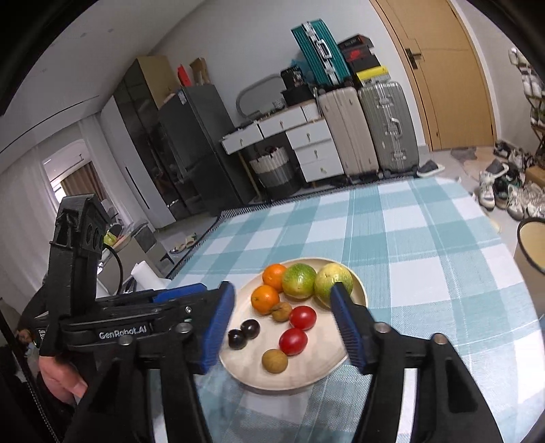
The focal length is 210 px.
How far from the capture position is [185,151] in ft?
6.751

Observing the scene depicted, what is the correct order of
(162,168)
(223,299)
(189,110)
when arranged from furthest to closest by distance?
(162,168) → (189,110) → (223,299)

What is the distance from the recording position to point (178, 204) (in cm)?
280.3

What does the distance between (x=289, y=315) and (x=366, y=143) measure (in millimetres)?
1661

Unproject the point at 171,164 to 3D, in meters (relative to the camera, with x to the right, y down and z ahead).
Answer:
(-1.476, -0.955, 2.398)

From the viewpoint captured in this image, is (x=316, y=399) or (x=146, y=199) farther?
(x=146, y=199)

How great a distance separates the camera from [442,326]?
0.166m

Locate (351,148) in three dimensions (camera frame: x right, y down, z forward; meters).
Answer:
(0.575, -0.734, 1.582)

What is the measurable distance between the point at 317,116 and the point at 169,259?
72.64 inches

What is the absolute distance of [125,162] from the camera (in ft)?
8.368

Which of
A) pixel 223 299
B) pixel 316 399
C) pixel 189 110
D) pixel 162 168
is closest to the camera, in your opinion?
pixel 223 299

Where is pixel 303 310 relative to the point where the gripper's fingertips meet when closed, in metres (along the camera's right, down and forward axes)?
(0.024, 0.053, 0.110)

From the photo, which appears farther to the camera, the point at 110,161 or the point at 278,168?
the point at 110,161

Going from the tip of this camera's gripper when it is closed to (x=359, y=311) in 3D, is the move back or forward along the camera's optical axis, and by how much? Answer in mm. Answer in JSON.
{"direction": "back", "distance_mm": 42}

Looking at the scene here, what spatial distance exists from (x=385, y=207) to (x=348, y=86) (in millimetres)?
1469

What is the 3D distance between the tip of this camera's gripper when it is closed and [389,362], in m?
0.083

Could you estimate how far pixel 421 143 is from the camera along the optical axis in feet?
5.478

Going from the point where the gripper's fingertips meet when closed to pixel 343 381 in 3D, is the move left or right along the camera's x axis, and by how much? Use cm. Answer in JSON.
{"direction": "right", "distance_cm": 6.2}

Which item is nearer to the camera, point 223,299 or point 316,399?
point 223,299

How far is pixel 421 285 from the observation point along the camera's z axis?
0.223 m

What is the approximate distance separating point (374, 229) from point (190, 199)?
2793 mm

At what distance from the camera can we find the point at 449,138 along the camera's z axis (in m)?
1.498

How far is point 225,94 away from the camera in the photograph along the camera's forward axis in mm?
1949

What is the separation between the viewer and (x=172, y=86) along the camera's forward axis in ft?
6.262

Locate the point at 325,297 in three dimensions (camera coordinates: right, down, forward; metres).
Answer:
(0.051, 0.073, 0.238)

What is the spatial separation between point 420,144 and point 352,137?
35.31 inches

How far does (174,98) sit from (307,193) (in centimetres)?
176.7
